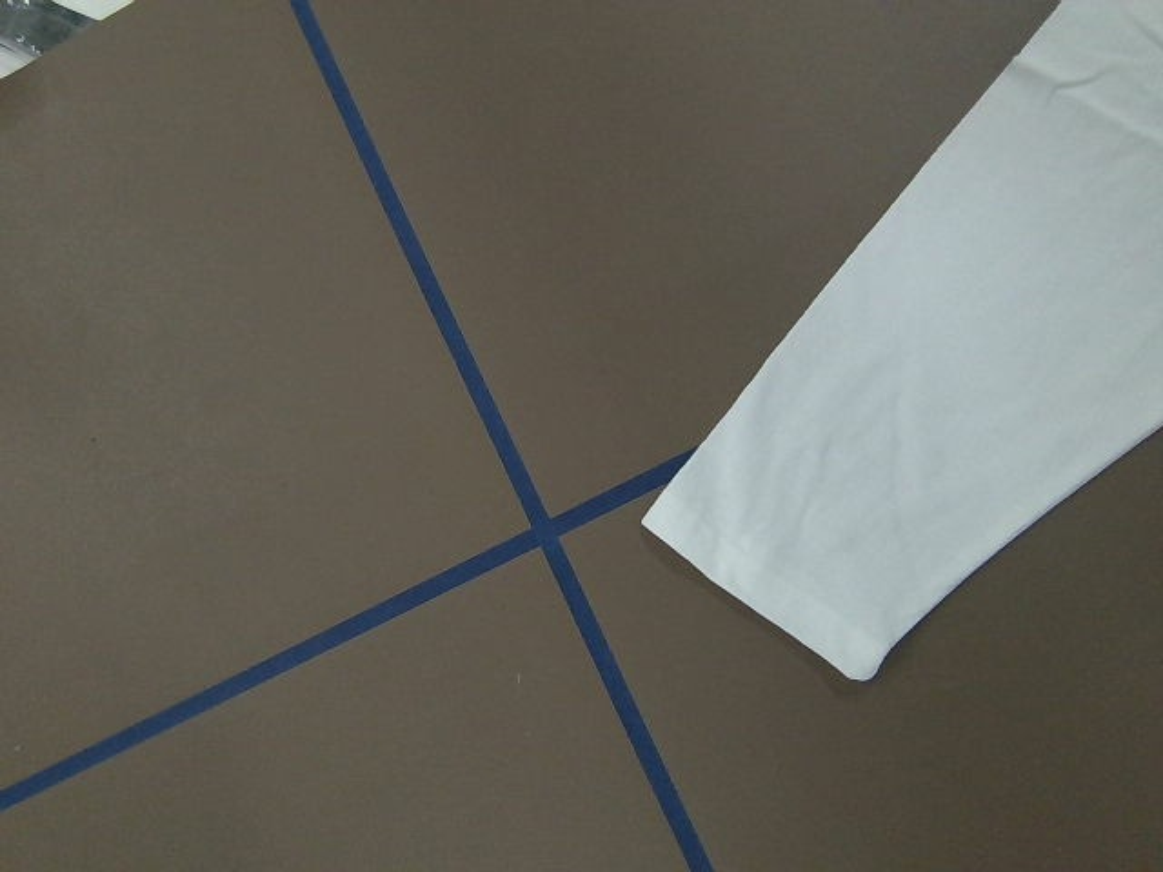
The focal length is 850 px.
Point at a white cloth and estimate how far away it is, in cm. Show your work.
Position in the image: (974, 364)
Edge pixels: (870, 235), (1128, 448)
Span in pixels = sqrt((1128 - 870)**2 + (448 - 235)**2) = 335 px
Physical span ~ 15.6 cm
Depth = focal length * physical span / span in pixels = 850 * 15.6 / 335 = 39.6 cm
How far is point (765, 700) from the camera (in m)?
0.399
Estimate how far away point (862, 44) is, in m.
0.437
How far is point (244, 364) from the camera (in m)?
0.463
